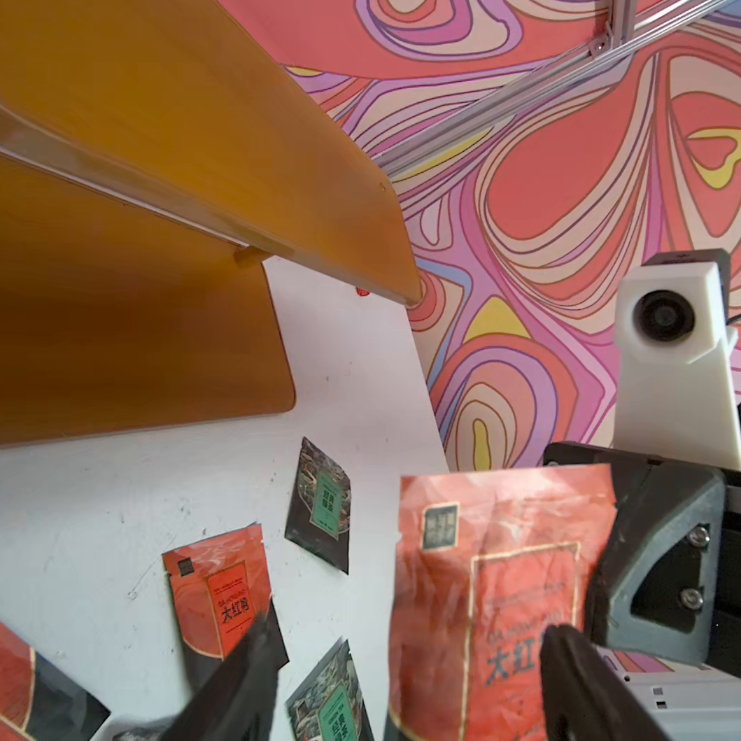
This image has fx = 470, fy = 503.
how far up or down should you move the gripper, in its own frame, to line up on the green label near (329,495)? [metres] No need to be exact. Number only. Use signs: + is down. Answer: 0.18
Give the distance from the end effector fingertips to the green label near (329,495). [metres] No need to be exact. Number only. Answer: 0.33
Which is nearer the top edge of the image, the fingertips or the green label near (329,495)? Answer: the green label near (329,495)
